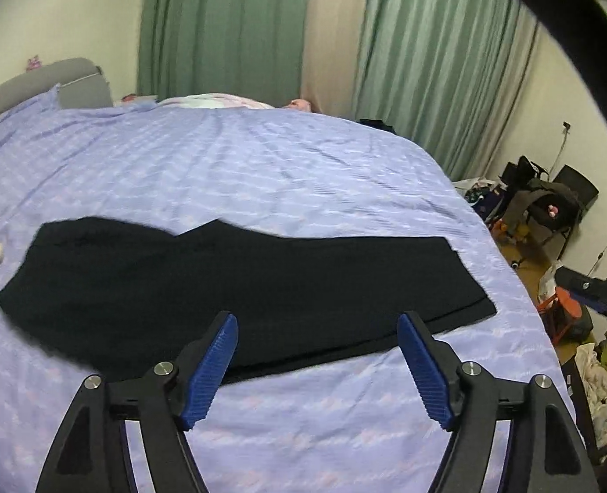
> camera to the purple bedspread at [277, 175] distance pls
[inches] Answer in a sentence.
The range from the camera to the purple bedspread at [277, 175] is 26 inches.
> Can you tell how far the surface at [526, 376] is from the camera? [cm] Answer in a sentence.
In this image, the depth of the surface at [526, 376] is roughly 31 centimetres.
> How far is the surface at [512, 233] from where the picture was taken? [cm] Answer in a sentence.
The surface at [512, 233] lies at roughly 172 centimetres from the camera.
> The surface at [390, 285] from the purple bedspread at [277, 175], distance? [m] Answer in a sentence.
The segment joining the surface at [390, 285] and the purple bedspread at [277, 175] has a length of 0.39 metres.
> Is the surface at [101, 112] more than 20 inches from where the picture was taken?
Yes.
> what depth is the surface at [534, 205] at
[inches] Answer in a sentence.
Measured from the camera, the surface at [534, 205] is 52 inches away.
